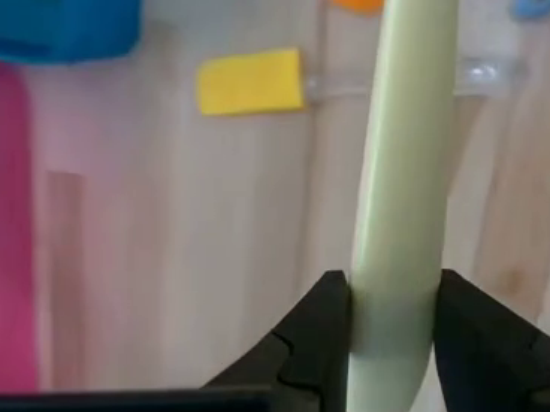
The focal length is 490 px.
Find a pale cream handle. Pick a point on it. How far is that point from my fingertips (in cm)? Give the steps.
Where the fingertips would meet: pixel (391, 292), depth ~ 11.0 cm
Pale cream handle: pixel (399, 223), depth ~ 9.5 cm
Ahead = object depth - fingertip depth = 9.5 - 11.0 = -1.5 cm
Right of the fingertips ~ 0.0 cm
Down from the fingertips ~ -1.6 cm
Total distance = sqrt(ahead**2 + right**2 + down**2) = sqrt((-1.5)**2 + 0.0**2 + (-1.6)**2) = 2.2 cm
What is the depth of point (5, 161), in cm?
27.7
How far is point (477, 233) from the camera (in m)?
0.27
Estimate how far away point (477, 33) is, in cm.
24.5
